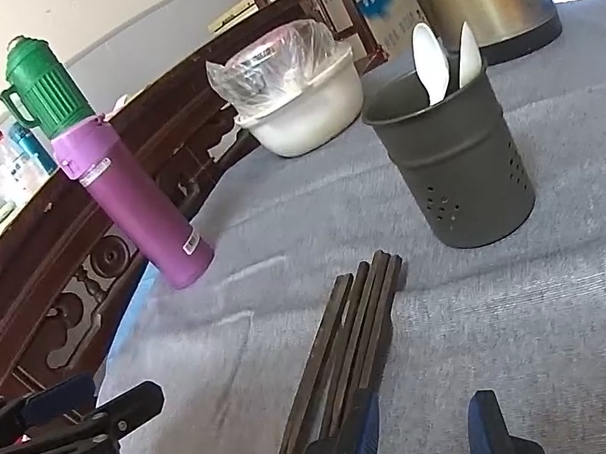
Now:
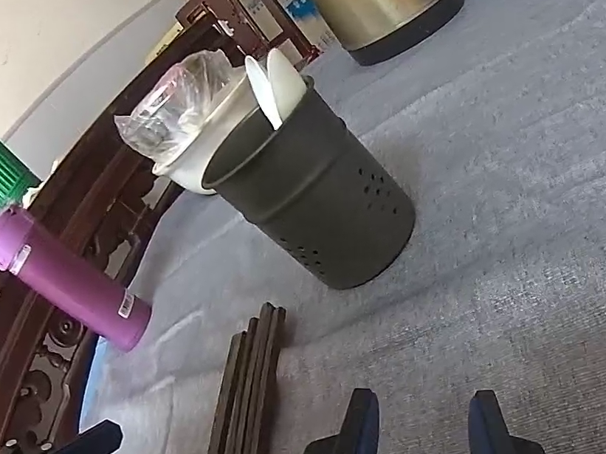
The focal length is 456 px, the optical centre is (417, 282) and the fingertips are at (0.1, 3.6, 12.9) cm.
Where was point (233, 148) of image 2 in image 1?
[393, 102]
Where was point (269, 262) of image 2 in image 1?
[372, 219]
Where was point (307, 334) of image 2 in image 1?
[422, 282]
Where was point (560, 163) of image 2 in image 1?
out of view
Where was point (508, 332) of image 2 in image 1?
out of view
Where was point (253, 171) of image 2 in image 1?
[416, 124]
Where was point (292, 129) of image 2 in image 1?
[467, 95]
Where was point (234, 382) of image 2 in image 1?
[339, 316]
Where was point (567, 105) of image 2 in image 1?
out of view
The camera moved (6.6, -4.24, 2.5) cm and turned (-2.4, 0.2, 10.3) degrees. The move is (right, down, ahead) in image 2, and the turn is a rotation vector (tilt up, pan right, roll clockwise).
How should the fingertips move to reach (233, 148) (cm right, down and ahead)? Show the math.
In image 1: (393, 102)
Lens distortion: too large to triangulate
Depth by eye ≈ 24.0 cm
Right of the camera ≈ -10.6 cm
Down from the camera ≈ -7.7 cm
From the fingertips = (right, down, depth) - fingertips = (-10.6, -7.7, 24.0) - (0.1, 3.6, 12.9) = (-10.7, -11.3, 11.1) cm
Between the fingers? no
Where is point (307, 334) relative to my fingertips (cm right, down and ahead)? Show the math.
In image 1: (422, 282)
Lens distortion: small
Without the rotation = (422, 282) rotated by (2.4, -0.2, -10.3) degrees = (419, 262)
Parallax in x = 419 - 307 = 112 px
Pixels from centre = 419 - 417 = 2 px
Depth = (focal length · move right - pixels from centre · move ahead) / parallax = (456 · 6.6 - 2 · 2.5) / 112 = (3009.6 - 5) / 112 = 3004.6 / 112 = 26.8 cm
Right of the camera ≈ -6.7 cm
Down from the camera ≈ 3.2 cm
From the fingertips = (right, down, depth) - fingertips = (-6.7, 3.2, 26.8) - (0.1, 3.6, 12.9) = (-6.8, -0.4, 13.9) cm
Between the fingers? no
